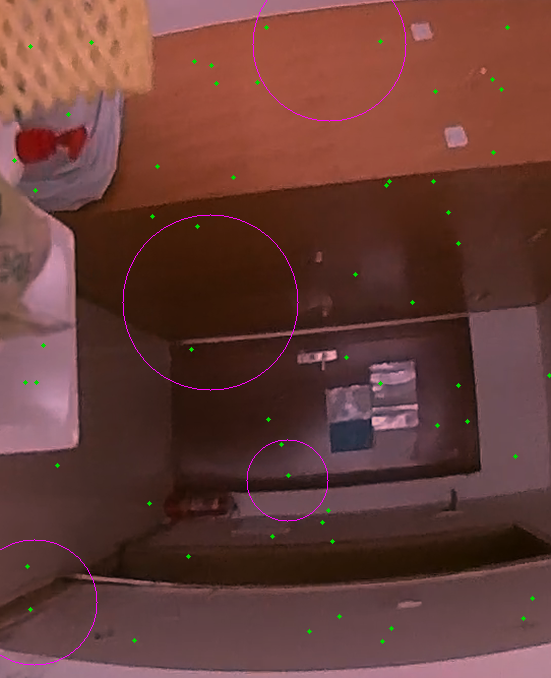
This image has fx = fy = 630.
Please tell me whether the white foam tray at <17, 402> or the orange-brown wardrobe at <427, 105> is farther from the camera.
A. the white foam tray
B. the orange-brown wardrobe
B. the orange-brown wardrobe
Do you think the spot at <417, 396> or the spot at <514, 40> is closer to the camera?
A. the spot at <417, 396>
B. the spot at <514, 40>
B. the spot at <514, 40>
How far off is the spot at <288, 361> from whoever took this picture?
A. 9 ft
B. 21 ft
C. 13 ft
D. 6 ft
C. 13 ft
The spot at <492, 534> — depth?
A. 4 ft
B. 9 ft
B. 9 ft
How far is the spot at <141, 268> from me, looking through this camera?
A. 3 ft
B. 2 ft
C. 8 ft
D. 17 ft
C. 8 ft
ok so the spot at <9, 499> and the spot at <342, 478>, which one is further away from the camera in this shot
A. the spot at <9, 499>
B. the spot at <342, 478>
B. the spot at <342, 478>
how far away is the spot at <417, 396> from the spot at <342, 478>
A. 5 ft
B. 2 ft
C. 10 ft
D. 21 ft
B. 2 ft
